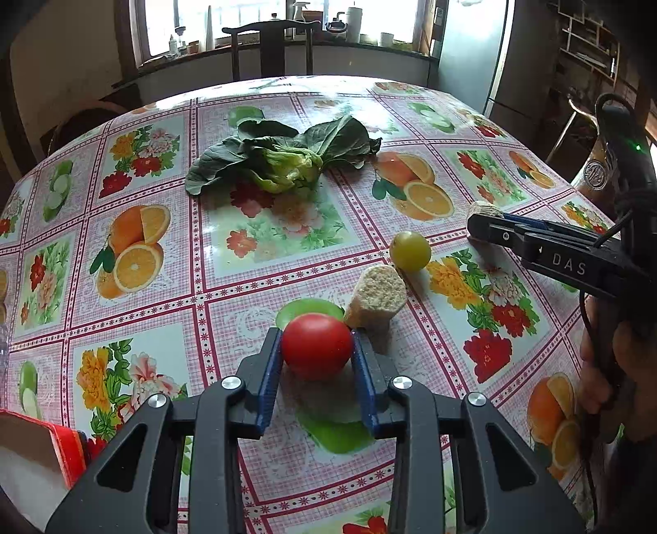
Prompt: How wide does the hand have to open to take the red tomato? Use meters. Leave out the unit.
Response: 0.031

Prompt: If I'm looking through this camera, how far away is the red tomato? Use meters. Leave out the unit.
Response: 0.103

